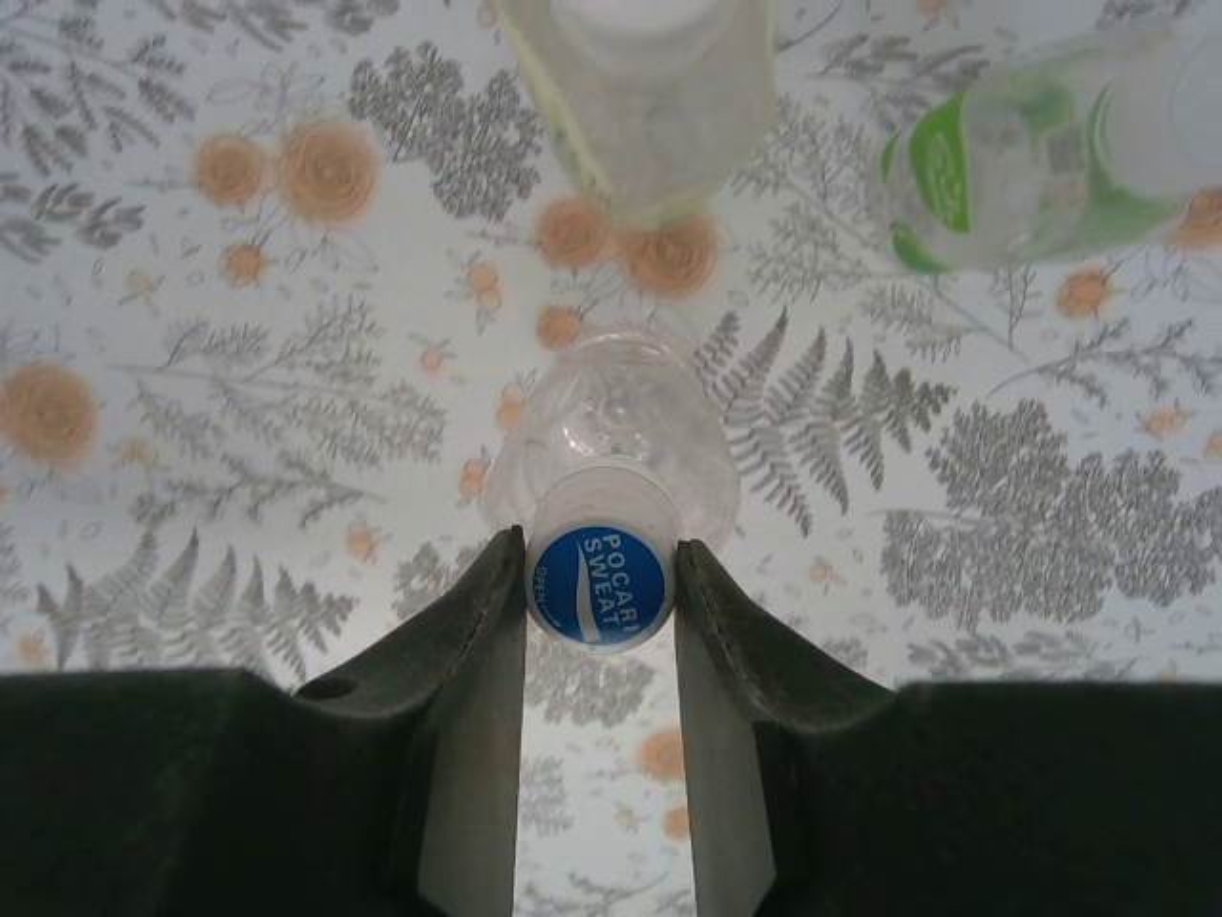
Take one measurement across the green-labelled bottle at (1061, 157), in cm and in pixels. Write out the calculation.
True span ~ 5.6 cm
Edge pixels: (1034, 56), (1088, 255)
Span in the image = sqrt((1088 - 1034)**2 + (255 - 56)**2) = 206 px
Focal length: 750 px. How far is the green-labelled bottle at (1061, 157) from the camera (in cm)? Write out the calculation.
Depth = focal length * true span / span in the image = 750 * 5.6 / 206 = 20.4 cm
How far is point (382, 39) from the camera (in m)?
0.302
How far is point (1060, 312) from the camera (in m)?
0.316
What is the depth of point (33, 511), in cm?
35.2
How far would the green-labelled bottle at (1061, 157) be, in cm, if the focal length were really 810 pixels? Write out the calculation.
Depth = focal length * true span / span in the image = 810 * 5.6 / 206 = 22.0 cm
